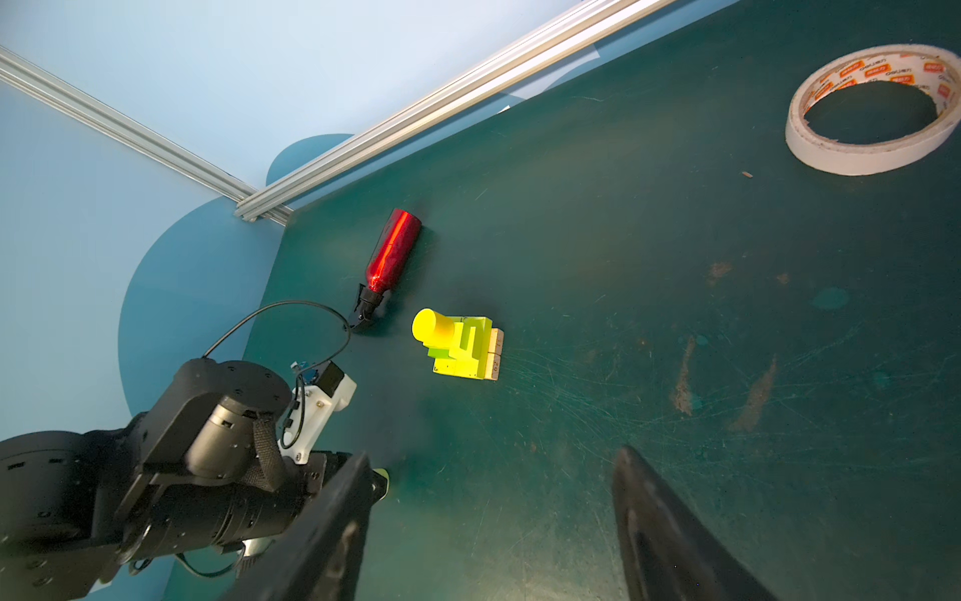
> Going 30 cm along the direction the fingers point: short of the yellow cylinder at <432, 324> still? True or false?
false
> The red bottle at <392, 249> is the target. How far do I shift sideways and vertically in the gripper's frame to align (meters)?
0.126 m to the left and 0.098 m down
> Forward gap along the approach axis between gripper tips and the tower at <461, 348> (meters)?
0.212 m
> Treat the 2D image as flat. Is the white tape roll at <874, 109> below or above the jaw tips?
above
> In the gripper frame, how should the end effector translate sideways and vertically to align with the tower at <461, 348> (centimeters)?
1.9 cm to the left and 12.6 cm down
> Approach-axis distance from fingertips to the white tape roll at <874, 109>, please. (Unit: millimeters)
228 mm
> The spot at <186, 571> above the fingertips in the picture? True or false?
false
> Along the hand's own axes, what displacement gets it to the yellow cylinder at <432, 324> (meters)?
0.046 m to the left, 0.098 m down and 0.211 m forward
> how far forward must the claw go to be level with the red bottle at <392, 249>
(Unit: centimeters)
38.9 cm
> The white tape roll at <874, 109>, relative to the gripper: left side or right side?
right
